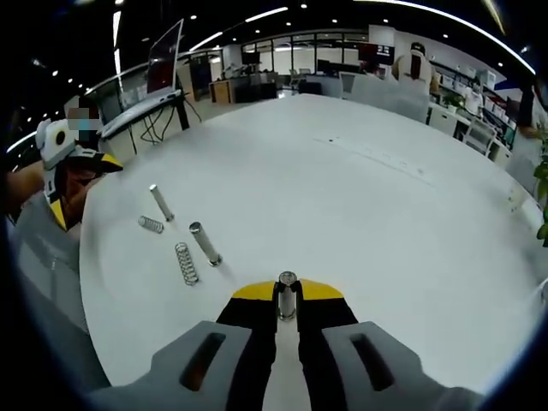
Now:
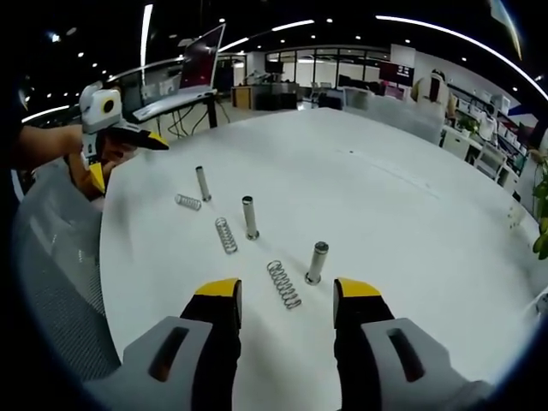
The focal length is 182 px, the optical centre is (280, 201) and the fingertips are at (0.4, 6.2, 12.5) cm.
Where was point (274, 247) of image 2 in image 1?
[238, 273]
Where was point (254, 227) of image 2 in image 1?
[214, 252]
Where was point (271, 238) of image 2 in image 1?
[236, 262]
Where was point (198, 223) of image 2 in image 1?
[161, 248]
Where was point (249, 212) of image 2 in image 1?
[202, 240]
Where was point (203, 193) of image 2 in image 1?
[164, 214]
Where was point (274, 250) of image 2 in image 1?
[238, 276]
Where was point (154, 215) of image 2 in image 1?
[121, 240]
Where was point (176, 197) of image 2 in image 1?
[140, 219]
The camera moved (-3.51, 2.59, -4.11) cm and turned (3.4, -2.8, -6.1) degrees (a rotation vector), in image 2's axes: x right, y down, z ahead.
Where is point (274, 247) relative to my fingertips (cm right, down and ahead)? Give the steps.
Match in image 1: (238, 273)
Lens distortion: too large to triangulate
Estimated depth ≈ 21.3 cm
Right of the camera ≈ -0.8 cm
Down from the camera ≈ 5.6 cm
Offset = (right, down, depth) - fingertips = (-0.8, 5.6, 21.3) - (0.4, 6.2, 12.5) = (-1.2, -0.6, 8.8) cm
Between the fingers? no
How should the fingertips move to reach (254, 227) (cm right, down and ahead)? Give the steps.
Match in image 1: (214, 252)
Lens distortion: too large to triangulate
Estimated depth ≈ 21.5 cm
Right of the camera = (x - centre x) · depth / focal length = (254 - 280) · 21.5 / 182 = -3.1 cm
Down from the camera = (y - centre y) · depth / focal length = (227 - 201) · 21.5 / 182 = 3.1 cm
Offset = (right, down, depth) - fingertips = (-3.1, 3.1, 21.5) - (0.4, 6.2, 12.5) = (-3.5, -3.1, 9.0) cm
Between the fingers? no
